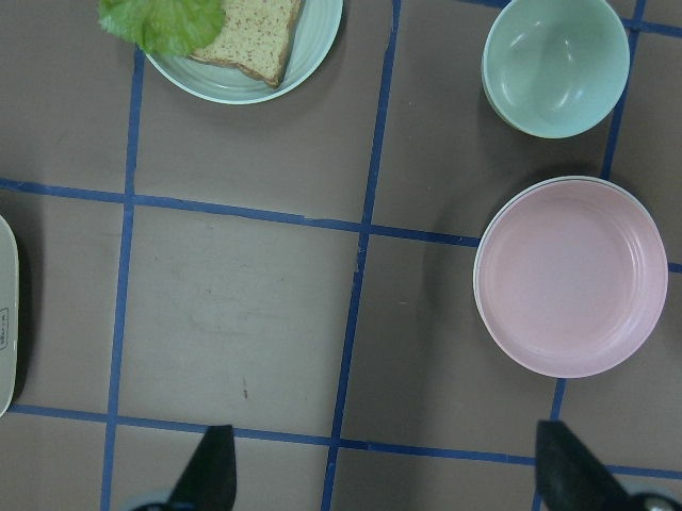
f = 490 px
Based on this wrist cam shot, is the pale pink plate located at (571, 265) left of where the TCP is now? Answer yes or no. No
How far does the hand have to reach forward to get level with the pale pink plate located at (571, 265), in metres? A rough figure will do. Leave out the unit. 0.37
